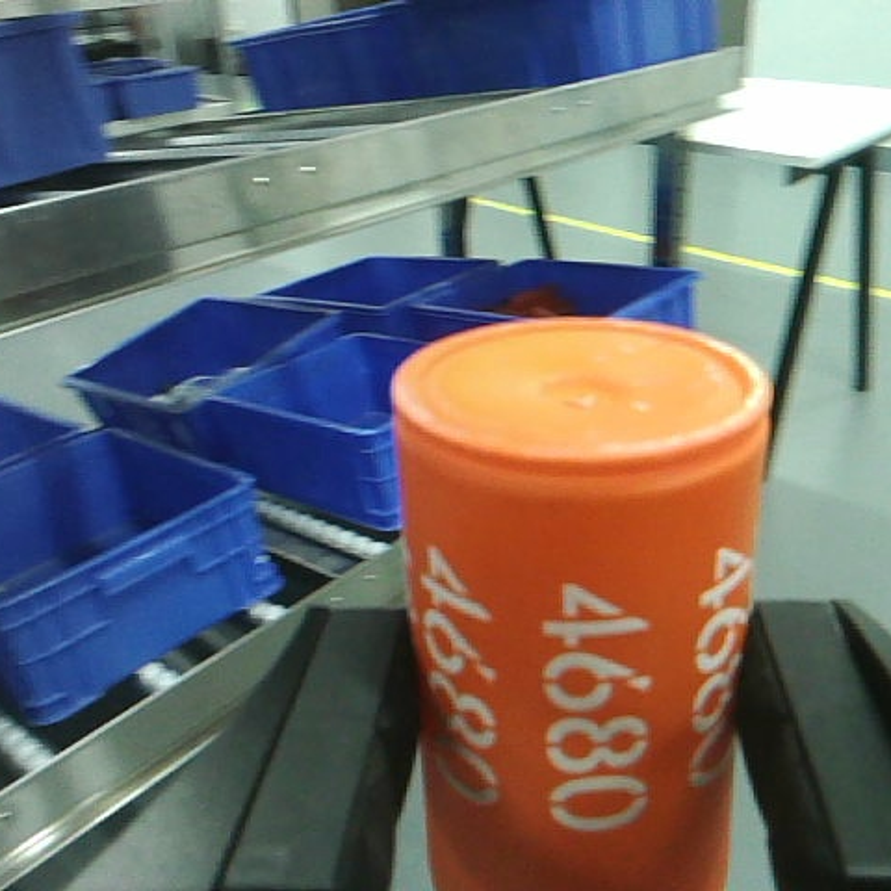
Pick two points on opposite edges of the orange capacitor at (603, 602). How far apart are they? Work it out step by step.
Real span ~ 3.9 cm
Edges: (409, 602), (752, 602)
Span in pixels = 752 - 409 = 343 px
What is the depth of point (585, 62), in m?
1.14
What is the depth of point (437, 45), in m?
1.22
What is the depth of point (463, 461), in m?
0.09
